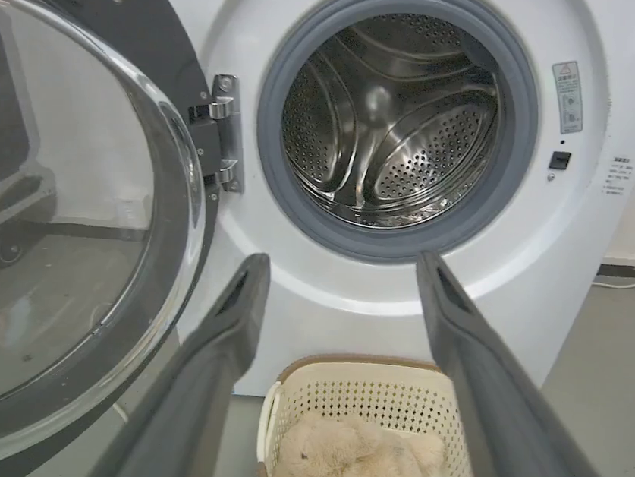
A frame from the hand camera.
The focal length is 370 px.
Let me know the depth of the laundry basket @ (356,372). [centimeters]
58.1 cm
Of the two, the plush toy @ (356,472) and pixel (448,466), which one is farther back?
Pixel (448,466)
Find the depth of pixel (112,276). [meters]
0.364 m
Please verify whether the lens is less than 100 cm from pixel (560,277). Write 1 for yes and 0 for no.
1
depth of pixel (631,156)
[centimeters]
39.6 cm
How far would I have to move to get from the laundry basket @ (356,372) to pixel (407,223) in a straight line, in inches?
9.8 in
